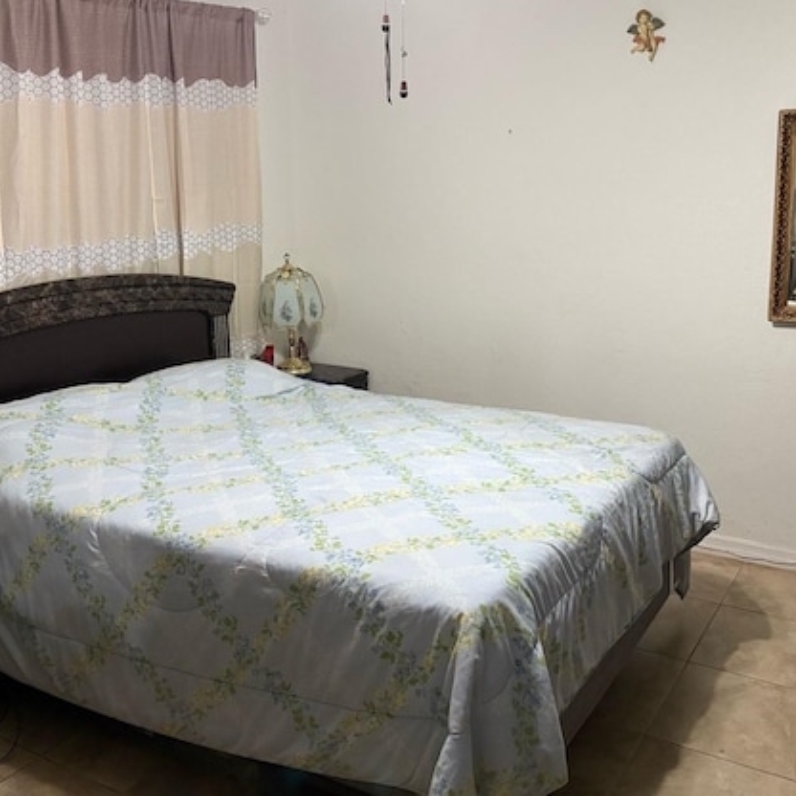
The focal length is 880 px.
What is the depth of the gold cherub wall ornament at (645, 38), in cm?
335.5
